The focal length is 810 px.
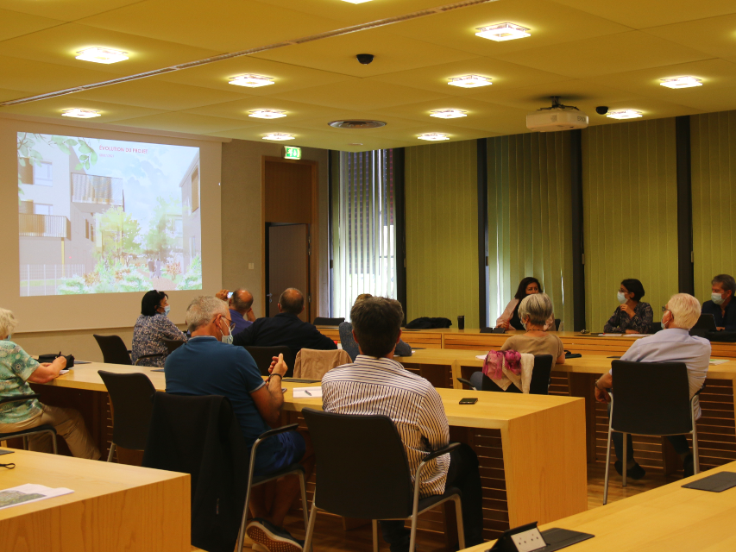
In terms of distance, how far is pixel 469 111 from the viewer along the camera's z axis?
793 cm

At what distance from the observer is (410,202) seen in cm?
1116

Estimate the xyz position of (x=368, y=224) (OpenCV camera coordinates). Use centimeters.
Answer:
(1, -73, 1154)

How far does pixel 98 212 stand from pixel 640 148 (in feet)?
20.4

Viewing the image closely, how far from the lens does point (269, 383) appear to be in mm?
3583

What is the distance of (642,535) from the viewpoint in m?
1.74

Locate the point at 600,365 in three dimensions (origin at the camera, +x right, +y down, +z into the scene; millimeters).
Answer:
(1446, 556, 5083)

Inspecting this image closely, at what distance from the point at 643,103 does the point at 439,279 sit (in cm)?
396

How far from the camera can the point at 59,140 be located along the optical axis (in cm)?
895

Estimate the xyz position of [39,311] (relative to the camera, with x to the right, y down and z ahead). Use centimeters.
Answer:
(-360, 39, 886)

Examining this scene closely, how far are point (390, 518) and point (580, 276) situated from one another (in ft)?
23.8

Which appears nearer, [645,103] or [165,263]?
[645,103]

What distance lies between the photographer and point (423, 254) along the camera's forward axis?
36.1 feet

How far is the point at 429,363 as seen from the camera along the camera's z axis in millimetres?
5638

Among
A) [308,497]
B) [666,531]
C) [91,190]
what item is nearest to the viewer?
[666,531]

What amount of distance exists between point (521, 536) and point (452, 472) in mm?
1600

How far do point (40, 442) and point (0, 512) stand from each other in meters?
3.43

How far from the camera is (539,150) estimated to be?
392 inches

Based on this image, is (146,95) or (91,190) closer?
(146,95)

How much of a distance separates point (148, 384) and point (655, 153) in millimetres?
7012

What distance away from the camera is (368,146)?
411 inches

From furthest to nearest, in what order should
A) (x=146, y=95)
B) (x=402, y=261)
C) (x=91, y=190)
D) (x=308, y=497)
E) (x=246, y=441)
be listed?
(x=402, y=261) > (x=91, y=190) > (x=146, y=95) > (x=308, y=497) > (x=246, y=441)

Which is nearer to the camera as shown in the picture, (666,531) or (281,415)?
(666,531)
